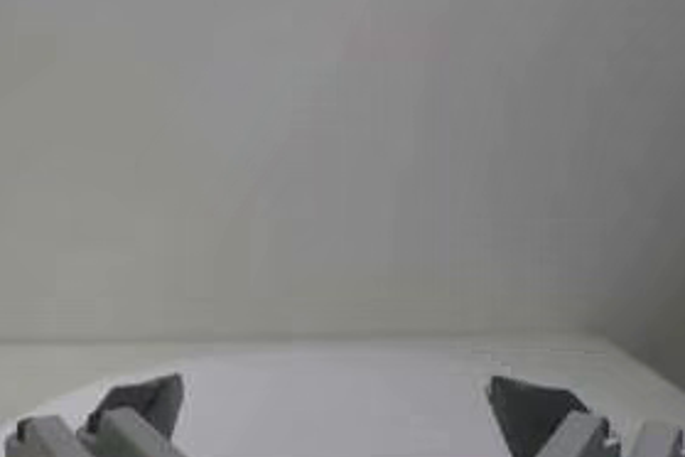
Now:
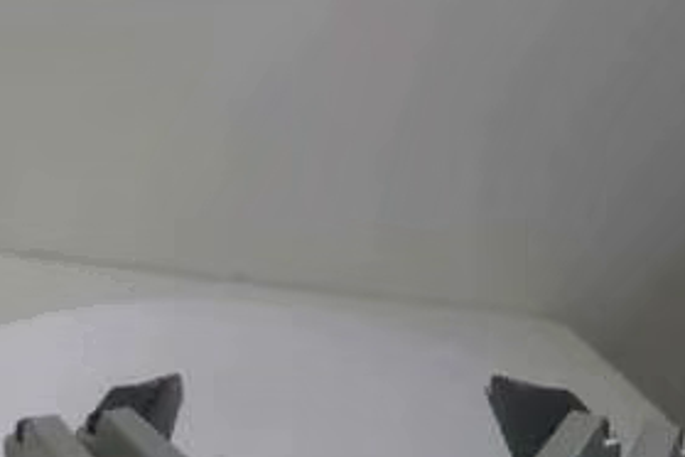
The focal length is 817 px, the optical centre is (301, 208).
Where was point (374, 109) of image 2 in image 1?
[378, 157]
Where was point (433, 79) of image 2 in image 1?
[429, 121]
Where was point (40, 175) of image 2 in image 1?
[75, 265]
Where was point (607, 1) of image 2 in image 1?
[581, 24]
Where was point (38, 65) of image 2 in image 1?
[61, 162]
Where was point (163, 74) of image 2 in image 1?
[177, 154]
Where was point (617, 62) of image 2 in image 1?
[600, 79]
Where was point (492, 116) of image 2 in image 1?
[491, 147]
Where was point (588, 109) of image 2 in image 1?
[581, 127]
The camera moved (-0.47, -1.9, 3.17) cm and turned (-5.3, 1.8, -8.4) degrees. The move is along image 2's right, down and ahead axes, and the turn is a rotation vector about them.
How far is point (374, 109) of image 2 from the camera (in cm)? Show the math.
Match in image 1: (378, 157)
Lens distortion: small
Without the rotation = (378, 157) rotated by (5.3, -1.8, 8.4) degrees = (365, 91)
Shift in y = 91 − 109 = -18 px
Pixels from centre = 91 − 208 = -117 px
Depth = (focal length × move down − pixels from centre × move ahead) / shift = (817 × (-1.9) − (-117) × 3.17) / (-18) = (-1552.3 − (-370.89)) / (-18) = -1181.41 / (-18) = 65.6 cm
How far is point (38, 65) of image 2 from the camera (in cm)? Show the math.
Match in image 1: (61, 162)
Lens distortion: small
Without the rotation = (61, 162) rotated by (5.3, -1.8, 8.4) degrees = (45, 48)
Shift in y = 48 − 65 = -17 px
Pixels from centre = 48 − 208 = -160 px
Depth = (focal length × move down − pixels from centre × move ahead) / shift = (817 × (-1.9) − (-160) × 3.17) / (-17) = (-1552.3 − (-507.2)) / (-17) = -1045.1 / (-17) = 61.5 cm
